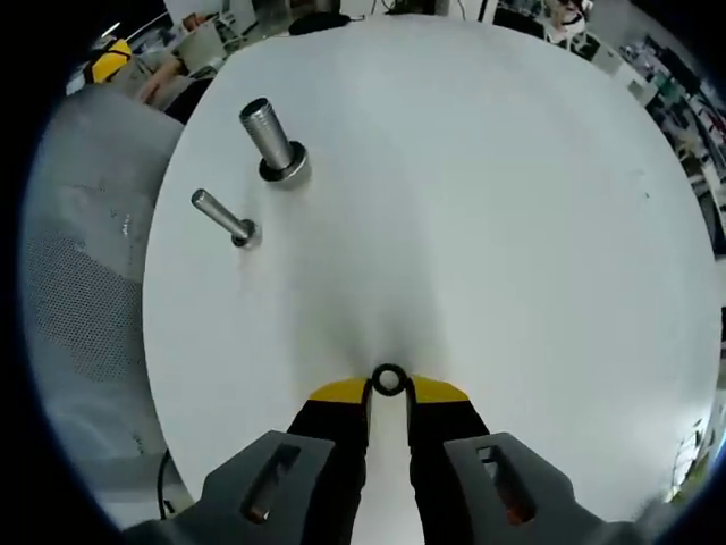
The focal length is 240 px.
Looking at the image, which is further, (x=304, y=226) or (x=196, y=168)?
(x=196, y=168)

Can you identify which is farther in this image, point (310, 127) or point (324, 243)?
point (310, 127)

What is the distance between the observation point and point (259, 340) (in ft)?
0.428

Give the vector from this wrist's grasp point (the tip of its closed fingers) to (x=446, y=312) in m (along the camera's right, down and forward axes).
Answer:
(0.027, -0.033, 0.004)

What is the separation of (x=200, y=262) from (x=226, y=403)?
0.104 meters

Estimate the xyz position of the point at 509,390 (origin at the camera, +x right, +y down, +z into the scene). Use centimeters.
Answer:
(7.9, 7.1, 11.8)

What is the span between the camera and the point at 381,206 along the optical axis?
0.486 feet

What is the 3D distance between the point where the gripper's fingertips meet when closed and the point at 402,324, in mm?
27

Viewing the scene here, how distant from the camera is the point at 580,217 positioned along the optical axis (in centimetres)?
14.4

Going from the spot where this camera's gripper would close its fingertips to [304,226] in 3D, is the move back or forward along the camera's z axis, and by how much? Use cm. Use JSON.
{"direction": "forward", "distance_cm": 1.9}

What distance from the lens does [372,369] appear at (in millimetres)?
125

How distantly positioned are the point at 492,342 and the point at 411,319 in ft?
0.168

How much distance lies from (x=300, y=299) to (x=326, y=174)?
8.8cm

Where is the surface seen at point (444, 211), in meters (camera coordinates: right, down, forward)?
(0.041, -0.039, 0.146)

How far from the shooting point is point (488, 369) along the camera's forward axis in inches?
4.81

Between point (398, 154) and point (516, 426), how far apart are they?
0.202m

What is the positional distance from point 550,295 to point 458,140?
13.4 cm

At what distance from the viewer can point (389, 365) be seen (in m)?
0.124

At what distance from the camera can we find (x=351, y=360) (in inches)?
4.99

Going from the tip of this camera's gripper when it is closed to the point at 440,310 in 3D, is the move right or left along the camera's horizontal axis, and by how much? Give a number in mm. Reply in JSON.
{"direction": "right", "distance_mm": 23}

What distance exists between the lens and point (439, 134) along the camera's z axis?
0.163m

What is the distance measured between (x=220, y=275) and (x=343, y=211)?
0.317 feet

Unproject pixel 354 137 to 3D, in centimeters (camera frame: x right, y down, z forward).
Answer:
(-1.9, -10.4, 16.4)

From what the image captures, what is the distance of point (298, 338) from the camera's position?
0.130 m

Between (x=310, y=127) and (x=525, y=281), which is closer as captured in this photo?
(x=525, y=281)
